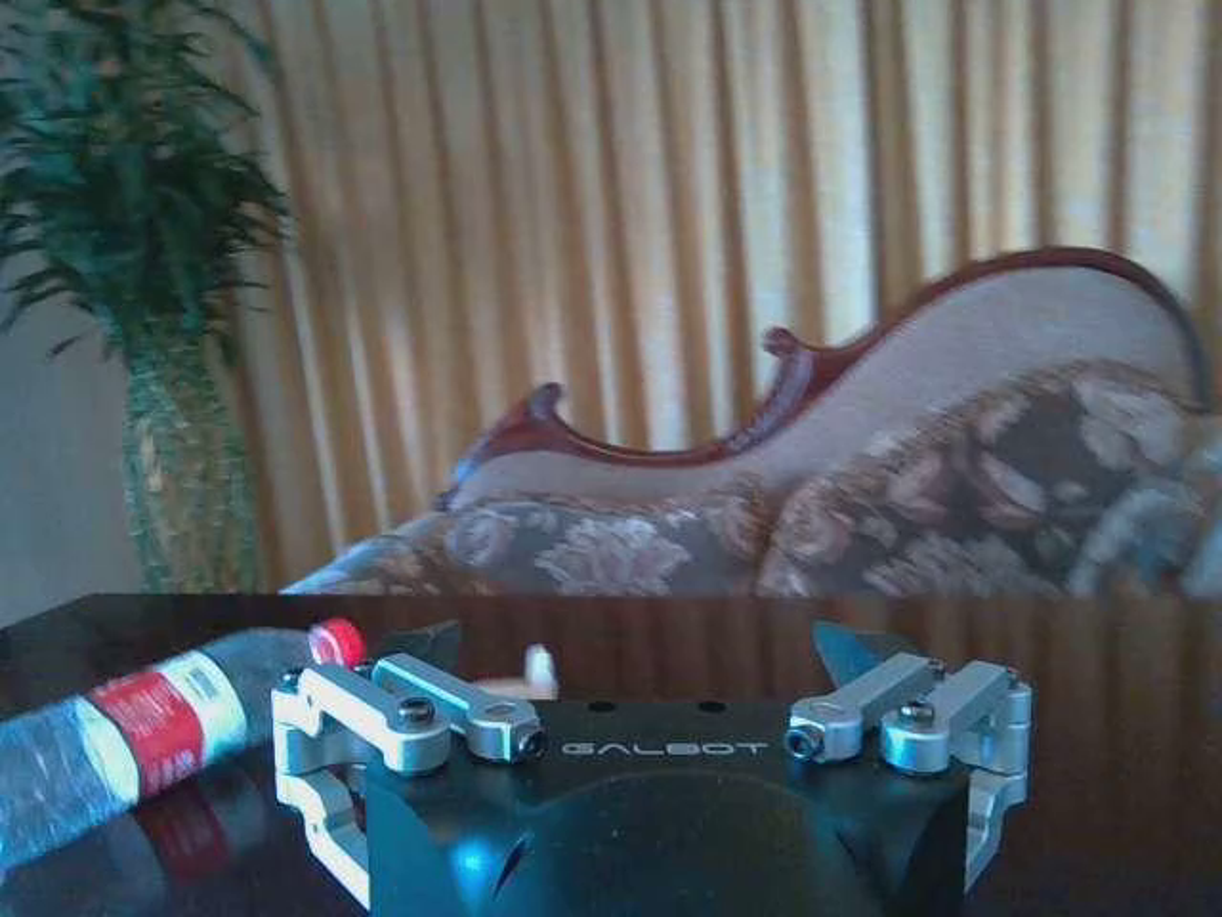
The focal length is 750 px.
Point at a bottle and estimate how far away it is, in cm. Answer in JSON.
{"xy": [83, 759], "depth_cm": 35.1}
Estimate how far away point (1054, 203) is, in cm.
195.8
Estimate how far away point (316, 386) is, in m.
2.610
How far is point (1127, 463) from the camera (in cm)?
124.7
